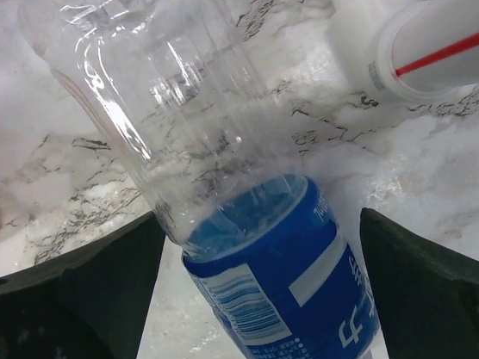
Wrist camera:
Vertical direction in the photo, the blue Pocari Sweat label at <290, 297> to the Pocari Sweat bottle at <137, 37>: up.
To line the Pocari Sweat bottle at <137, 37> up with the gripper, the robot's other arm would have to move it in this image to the right.
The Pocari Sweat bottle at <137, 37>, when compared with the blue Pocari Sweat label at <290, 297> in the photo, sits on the left.
